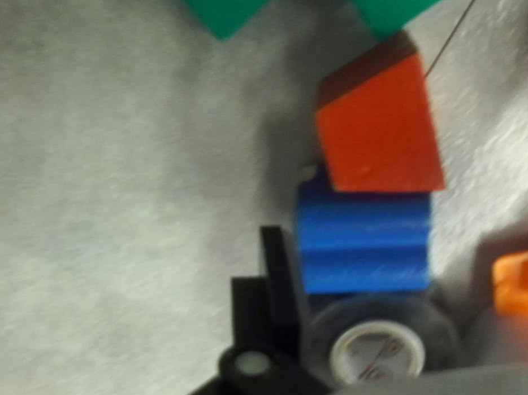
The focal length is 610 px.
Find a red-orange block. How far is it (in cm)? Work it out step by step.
Position in the image: (385, 131)
Edges: (316, 130), (429, 109)
Span in the image = √((429 - 316)² + (130 - 109)²) = 115 px
Physical span ≈ 3.0 cm
Depth = focal length × physical span / span in the image = 610 × 3.0 / 115 = 15.9 cm
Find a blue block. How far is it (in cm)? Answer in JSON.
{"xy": [363, 244], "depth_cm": 19.1}
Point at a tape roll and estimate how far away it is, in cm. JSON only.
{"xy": [379, 363], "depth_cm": 22.0}
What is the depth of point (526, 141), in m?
0.203
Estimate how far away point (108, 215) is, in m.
0.238
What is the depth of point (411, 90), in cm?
16.1
